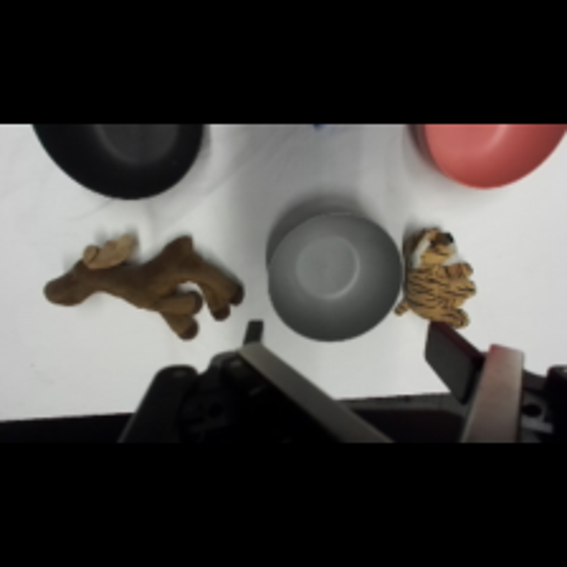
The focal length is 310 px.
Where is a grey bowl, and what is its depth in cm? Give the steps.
Pixel: (335, 277)
Edge pixels: (269, 278), (401, 278)
Apparent size = 401 - 269 = 132 px
True size: about 17.3 cm
Depth = focal length * true size / apparent size = 310 * 17.3 / 132 = 40.6 cm
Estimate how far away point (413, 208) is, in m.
0.424
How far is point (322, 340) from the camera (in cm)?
42.0
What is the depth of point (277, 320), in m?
0.465
